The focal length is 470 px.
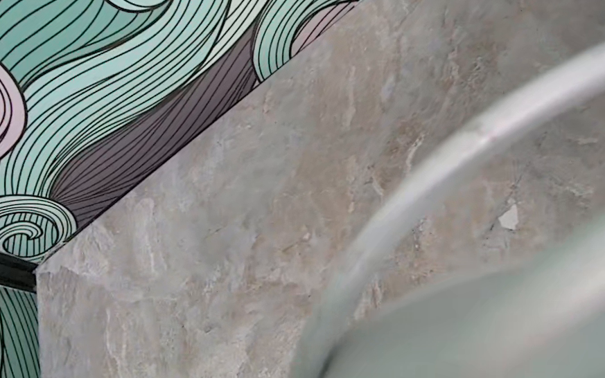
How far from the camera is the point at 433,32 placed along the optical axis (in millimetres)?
500

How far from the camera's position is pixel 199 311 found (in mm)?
513

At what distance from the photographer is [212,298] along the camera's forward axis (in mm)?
511

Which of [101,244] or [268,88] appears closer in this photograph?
[268,88]

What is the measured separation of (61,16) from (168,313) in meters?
0.322

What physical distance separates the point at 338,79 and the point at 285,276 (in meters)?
0.219

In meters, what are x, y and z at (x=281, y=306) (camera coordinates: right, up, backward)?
(-0.021, -0.108, -0.467)

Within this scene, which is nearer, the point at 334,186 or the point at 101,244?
the point at 334,186

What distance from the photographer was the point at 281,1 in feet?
1.821

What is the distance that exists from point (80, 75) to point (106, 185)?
0.175 meters

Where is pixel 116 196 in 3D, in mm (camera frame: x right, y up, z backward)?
(-273, -9, -677)

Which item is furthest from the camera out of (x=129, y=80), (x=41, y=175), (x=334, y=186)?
(x=41, y=175)

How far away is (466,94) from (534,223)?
0.445 feet

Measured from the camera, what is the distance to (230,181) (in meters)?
0.561

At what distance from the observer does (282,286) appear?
0.475 meters

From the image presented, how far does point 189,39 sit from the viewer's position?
54.9cm

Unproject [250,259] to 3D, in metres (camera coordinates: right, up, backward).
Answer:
(-0.057, -0.071, -0.506)

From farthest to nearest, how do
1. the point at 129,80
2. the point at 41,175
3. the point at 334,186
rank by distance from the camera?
1. the point at 41,175
2. the point at 129,80
3. the point at 334,186

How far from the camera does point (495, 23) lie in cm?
46.7

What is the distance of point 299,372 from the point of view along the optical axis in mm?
63

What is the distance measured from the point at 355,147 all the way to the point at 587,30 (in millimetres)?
233

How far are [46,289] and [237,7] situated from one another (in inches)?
17.74
